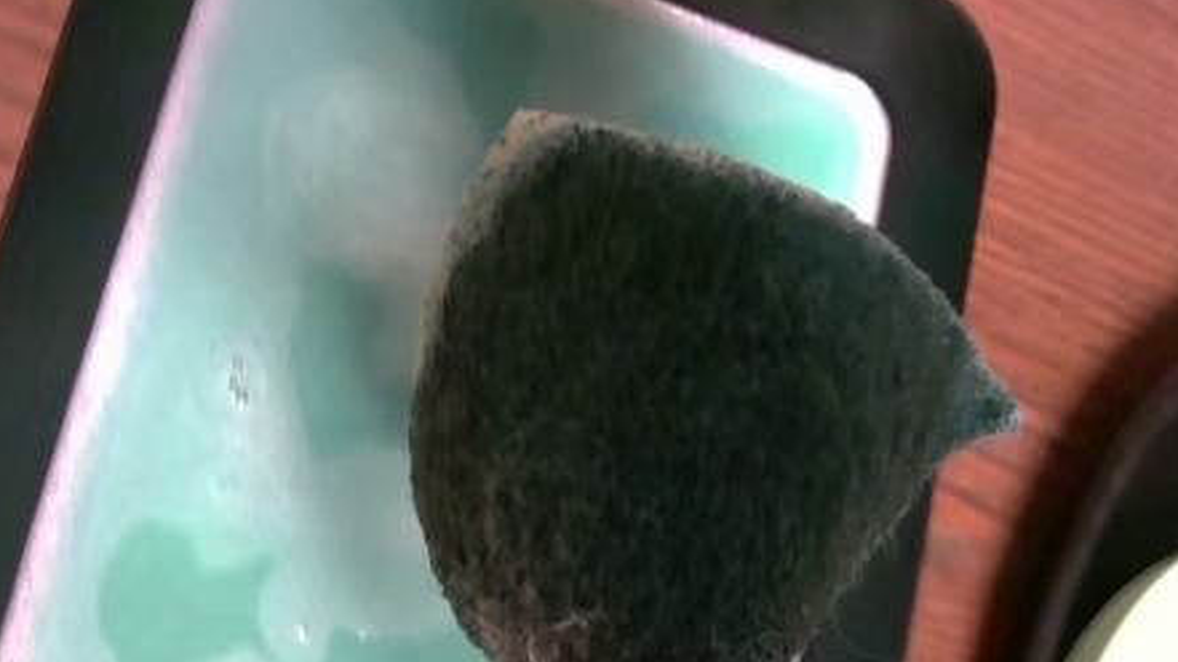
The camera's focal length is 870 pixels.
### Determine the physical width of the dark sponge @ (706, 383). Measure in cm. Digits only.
4.1

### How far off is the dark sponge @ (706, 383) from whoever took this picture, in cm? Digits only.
7.0

